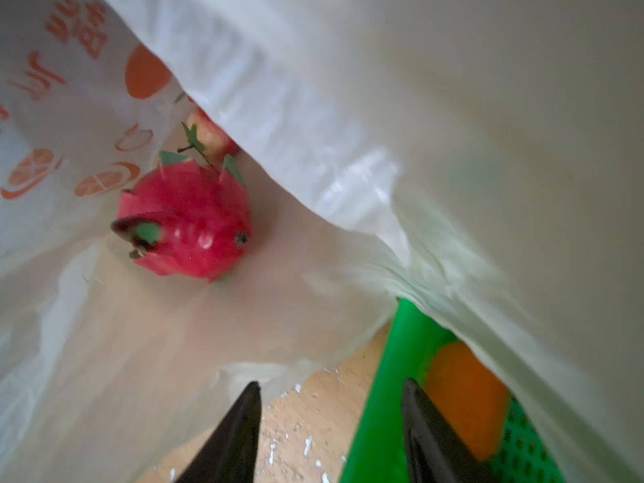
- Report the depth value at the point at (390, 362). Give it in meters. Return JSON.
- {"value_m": 0.125}
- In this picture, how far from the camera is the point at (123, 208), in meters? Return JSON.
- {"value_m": 0.208}
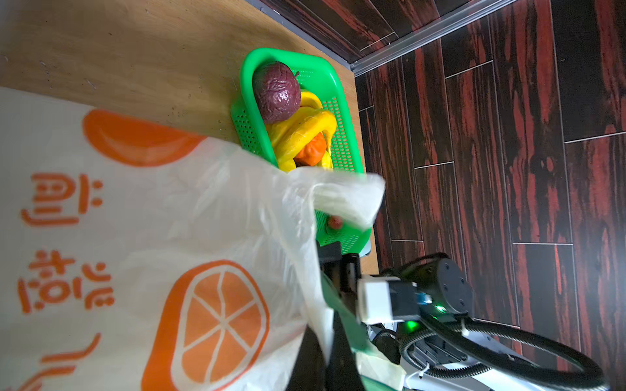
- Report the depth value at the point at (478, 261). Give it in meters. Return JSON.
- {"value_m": 0.633}
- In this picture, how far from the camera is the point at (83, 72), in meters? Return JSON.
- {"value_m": 0.232}
